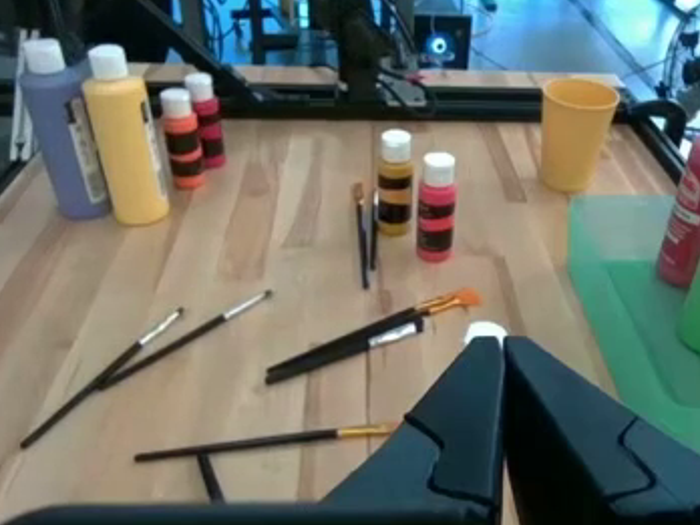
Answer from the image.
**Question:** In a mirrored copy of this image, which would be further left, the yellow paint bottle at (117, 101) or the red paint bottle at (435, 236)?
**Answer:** The red paint bottle

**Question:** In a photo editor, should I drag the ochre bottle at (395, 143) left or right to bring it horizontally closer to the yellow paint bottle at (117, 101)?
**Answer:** Left

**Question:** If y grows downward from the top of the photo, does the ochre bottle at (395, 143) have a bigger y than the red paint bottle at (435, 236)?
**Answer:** No

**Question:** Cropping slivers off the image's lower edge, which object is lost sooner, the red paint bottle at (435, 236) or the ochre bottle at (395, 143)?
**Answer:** The red paint bottle

